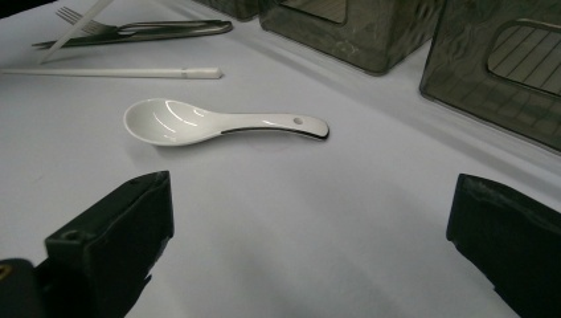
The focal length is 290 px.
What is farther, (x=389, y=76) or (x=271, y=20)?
(x=271, y=20)

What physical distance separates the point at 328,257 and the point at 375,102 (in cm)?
11.4

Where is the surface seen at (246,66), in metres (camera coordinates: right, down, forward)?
(-0.029, -0.081, 0.252)

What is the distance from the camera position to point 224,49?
0.277 m

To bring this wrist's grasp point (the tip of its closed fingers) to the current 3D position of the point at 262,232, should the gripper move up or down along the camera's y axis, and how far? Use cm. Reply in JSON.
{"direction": "down", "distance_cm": 3.1}

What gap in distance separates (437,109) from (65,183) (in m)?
0.251

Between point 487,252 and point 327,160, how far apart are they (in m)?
0.103

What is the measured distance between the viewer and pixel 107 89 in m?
0.261

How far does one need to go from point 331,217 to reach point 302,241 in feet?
0.064

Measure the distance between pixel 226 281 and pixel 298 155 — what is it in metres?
0.082

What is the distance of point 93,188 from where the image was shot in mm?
185

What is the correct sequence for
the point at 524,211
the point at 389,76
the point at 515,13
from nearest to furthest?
the point at 524,211 → the point at 515,13 → the point at 389,76

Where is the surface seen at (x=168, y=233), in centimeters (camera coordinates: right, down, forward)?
(-2.9, 2.0, 7.6)

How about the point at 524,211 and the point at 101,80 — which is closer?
the point at 524,211

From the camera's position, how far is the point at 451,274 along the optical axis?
12.2cm

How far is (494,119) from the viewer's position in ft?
0.567

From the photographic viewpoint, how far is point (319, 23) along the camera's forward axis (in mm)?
231

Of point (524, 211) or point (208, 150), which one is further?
point (208, 150)

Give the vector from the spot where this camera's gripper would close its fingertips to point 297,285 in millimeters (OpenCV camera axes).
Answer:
(-1, 50, 16)

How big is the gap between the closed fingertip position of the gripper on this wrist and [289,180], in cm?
5.5

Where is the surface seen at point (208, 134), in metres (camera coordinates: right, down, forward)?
(-0.048, -0.016, 0.193)

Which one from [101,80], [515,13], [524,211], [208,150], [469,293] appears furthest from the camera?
[101,80]

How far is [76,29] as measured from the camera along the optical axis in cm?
30.2

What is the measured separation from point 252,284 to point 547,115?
0.176 m

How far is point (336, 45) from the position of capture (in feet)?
0.760

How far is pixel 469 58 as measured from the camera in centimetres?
16.5

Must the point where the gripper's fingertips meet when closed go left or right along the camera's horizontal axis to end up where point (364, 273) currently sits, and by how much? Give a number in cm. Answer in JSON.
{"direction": "right", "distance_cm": 2.9}
